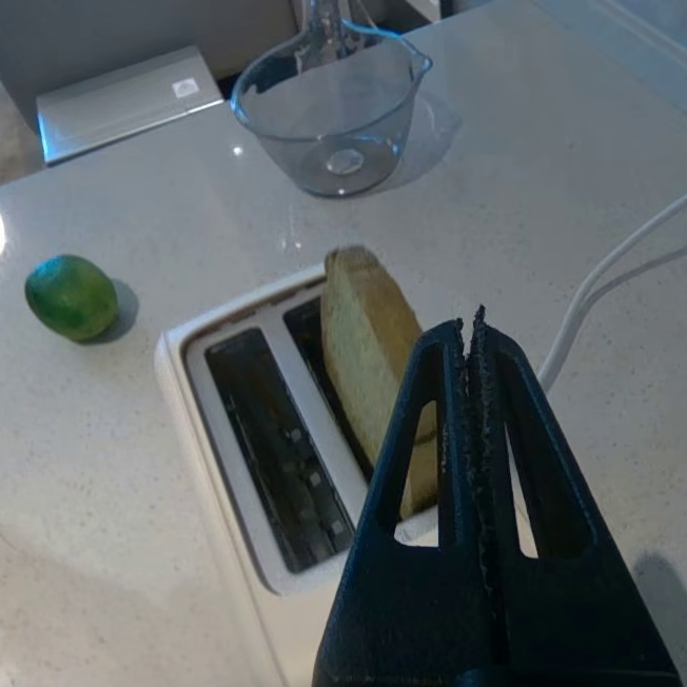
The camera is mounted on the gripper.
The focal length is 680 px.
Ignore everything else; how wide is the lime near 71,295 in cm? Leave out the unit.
7.5
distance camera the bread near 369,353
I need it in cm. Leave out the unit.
25.1
